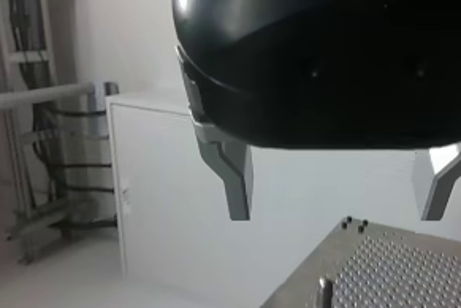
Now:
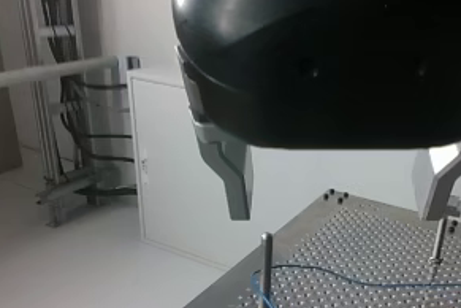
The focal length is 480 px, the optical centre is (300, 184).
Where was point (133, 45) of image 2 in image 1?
[111, 70]
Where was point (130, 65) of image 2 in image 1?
[108, 91]
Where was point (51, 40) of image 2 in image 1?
[22, 66]
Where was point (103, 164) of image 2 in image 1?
[79, 195]
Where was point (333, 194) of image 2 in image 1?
[351, 222]
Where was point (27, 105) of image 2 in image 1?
out of view
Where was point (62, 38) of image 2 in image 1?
[34, 64]
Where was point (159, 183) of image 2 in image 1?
[142, 214]
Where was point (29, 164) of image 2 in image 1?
out of view
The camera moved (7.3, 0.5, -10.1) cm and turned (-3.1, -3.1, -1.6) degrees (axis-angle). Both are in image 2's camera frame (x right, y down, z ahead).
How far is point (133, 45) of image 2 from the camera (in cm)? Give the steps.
Match in image 1: (111, 70)
Lens distortion: small
Corrected for the turn = (111, 70) rotated by (3.1, 3.1, 1.6) degrees = (141, 40)
Disparity in x = 141 - 133 = 8 px, too small to triangulate
Estimated depth ~ 204.0 cm
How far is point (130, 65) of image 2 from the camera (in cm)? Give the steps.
Match in image 1: (108, 91)
Lens distortion: small
Corrected for the turn = (108, 91) rotated by (3.1, 3.1, 1.6) degrees = (138, 61)
Disparity in x = 138 - 130 = 8 px, too small to triangulate
Estimated depth ~ 207.2 cm
